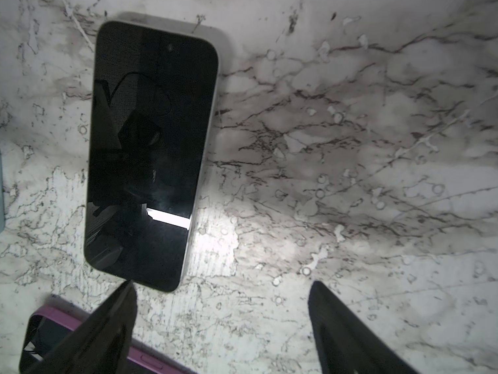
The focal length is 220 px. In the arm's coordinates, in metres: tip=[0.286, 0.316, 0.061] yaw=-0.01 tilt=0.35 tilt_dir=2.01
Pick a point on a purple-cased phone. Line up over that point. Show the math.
Purple-cased phone: at (144, 359)
Spot straight below the gripper: (233, 241)
Error right in the image: about -0.065 m
Error up in the image: about -0.089 m
Image right, in the arm's axes = (cos(yaw), sin(yaw)) = (cos(-0.01), sin(-0.01)) = (1.000, -0.010)
Image up, in the arm's axes = (-sin(yaw), cos(yaw)) = (0.010, 1.000)
Move = error right * image right + error up * image up = -0.065 * (1.000, -0.010) + (-0.089) * (0.010, 1.000) = (-0.066, -0.088) m
New position = tip + move = (0.286, 0.316) + (-0.066, -0.088) = (0.220, 0.228) m
Distance to move = sqrt((-0.066)^2 + (-0.088)^2) = 0.110 m
Lined up to begin with (within 0.02 m)? 0.110 >= 0.02, so no
